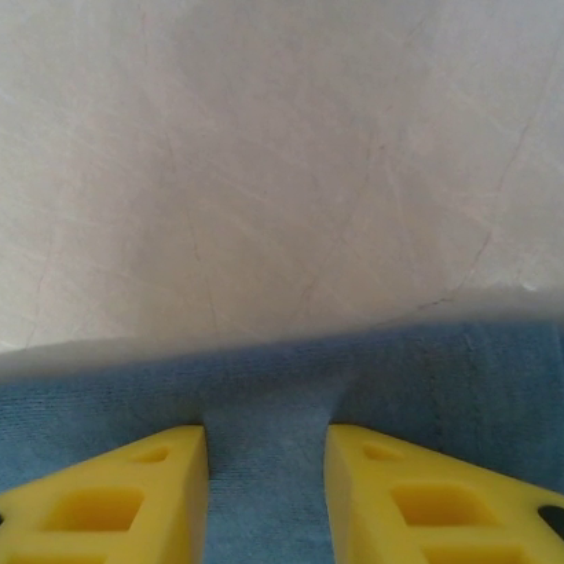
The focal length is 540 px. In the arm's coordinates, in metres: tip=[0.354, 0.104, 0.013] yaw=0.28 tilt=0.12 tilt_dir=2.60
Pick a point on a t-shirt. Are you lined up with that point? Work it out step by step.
T-shirt: pixel (30, 440)
Going straight down, the gripper lands at: (265, 453)
Error right in the picture ≈ -0.039 m
Error up in the picture ≈ 0.004 m
Picture right, in the arm's axes = (cos(yaw), sin(yaw)) = (cos(0.28), sin(0.28)) = (0.961, 0.276)
Picture up, in the arm's axes = (-sin(yaw), cos(yaw)) = (-0.276, 0.961)
Move = error right * picture right + error up * picture up = -0.039 * (0.961, 0.276) + 0.004 * (-0.276, 0.961) = (-0.039, -0.007) m
Goal = tip + move = (0.354, 0.104) + (-0.039, -0.007) = (0.315, 0.097) m
Distance to move = sqrt((-0.039)^2 + (-0.007)^2) = 0.040 m
Lined up (within 0.02 m)? 0.040 >= 0.02, so no
